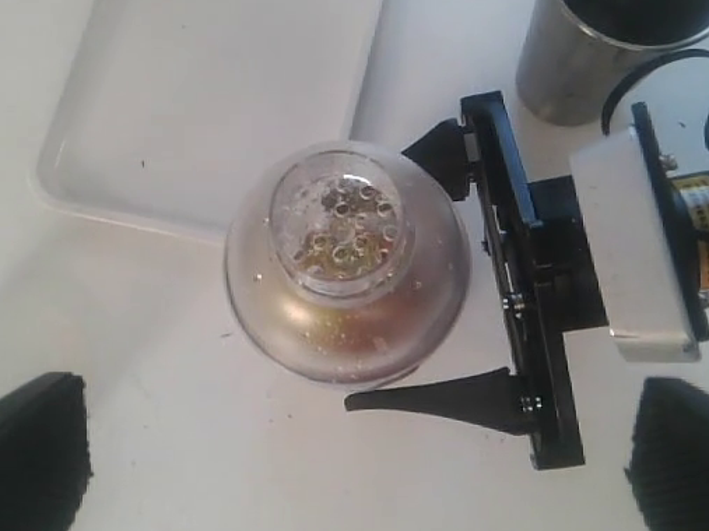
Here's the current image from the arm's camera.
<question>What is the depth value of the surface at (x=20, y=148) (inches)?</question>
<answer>16.8 in.</answer>
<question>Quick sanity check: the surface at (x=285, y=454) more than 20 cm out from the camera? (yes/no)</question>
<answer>Yes.</answer>
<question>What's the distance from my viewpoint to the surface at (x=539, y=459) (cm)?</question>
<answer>26.0 cm.</answer>
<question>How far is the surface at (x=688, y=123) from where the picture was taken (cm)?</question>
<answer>41.4 cm.</answer>
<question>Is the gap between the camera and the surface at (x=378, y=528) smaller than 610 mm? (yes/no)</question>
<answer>Yes.</answer>
